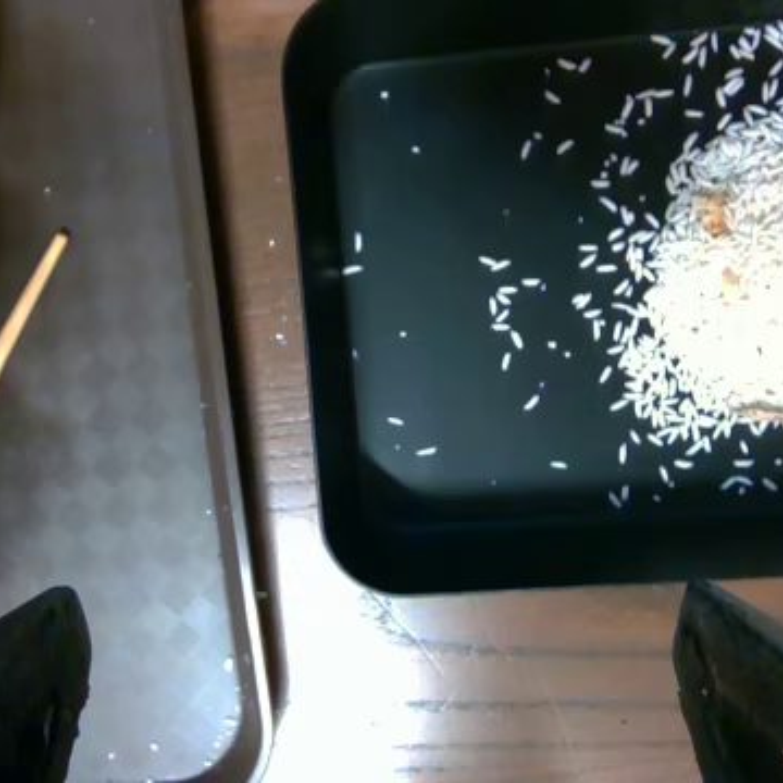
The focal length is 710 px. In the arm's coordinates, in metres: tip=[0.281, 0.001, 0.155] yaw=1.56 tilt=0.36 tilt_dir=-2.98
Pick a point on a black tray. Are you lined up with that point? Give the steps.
Black tray: pixel (457, 520)
Going straight down, the gripper lands at: (399, 451)
Gap right in the picture ≈ 0.022 m
Gap up in the picture ≈ -0.026 m
Picture right, in the arm's axes = (cos(yaw), sin(yaw)) = (cos(1.56), sin(1.56)) = (0.011, 1.000)
Picture up, in the arm's axes = (-sin(yaw), cos(yaw)) = (-1.000, 0.011)
Move = gap right × picture right + gap up × picture up = 0.022 × (0.011, 1.000) + (-0.026) × (-1.000, 0.011) = (0.026, 0.022) m
Goal = tip + move = (0.281, 0.001) + (0.026, 0.022) = (0.307, 0.023) m
Distance to move = √(0.026² + 0.022²) = 0.034 m
Lined up (within 0.02 m)? 0.034 ≥ 0.02, so no
